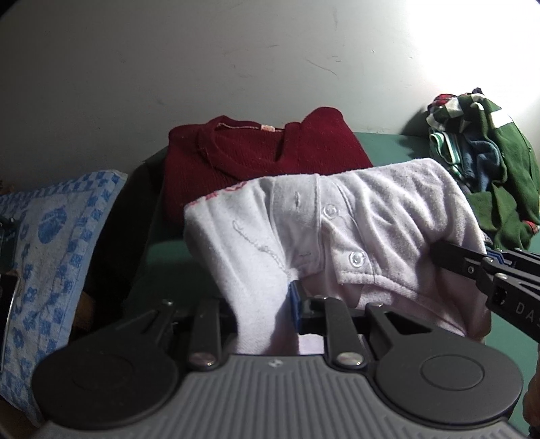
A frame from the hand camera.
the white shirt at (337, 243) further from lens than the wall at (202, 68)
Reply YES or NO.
NO
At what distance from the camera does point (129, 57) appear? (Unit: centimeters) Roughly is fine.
29 cm
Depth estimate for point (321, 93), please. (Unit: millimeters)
409 mm
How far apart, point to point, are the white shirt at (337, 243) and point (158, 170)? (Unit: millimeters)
446 mm
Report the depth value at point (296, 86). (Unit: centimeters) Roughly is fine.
39 cm
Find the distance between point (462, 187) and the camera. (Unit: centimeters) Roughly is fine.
35 cm
